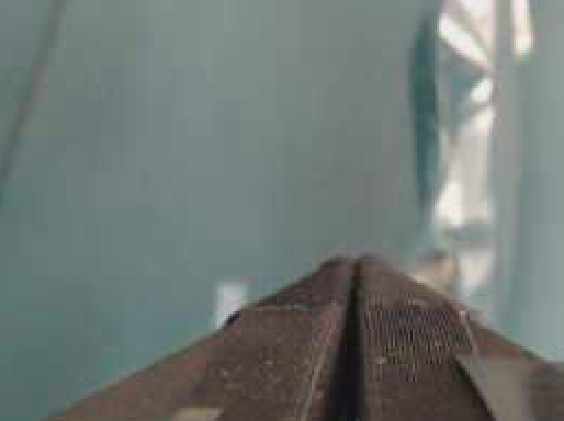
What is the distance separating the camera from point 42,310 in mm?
461

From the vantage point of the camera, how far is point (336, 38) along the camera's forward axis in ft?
1.83

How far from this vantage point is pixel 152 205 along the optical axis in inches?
19.43

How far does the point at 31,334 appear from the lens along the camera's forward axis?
0.45 m

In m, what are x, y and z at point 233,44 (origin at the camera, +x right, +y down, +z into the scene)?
(-0.019, -0.065, 0.554)

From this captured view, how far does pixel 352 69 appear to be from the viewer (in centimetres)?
54.7

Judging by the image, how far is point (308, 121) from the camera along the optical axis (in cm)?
52.5

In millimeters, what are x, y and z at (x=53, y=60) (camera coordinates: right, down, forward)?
(-87, -58, 545)

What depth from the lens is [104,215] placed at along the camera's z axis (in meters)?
0.49

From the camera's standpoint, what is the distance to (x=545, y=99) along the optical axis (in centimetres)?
54.1

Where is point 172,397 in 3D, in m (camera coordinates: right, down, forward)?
(-0.008, 0.014, 0.102)

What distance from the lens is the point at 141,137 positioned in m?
0.52

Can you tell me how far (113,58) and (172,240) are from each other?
0.10 metres
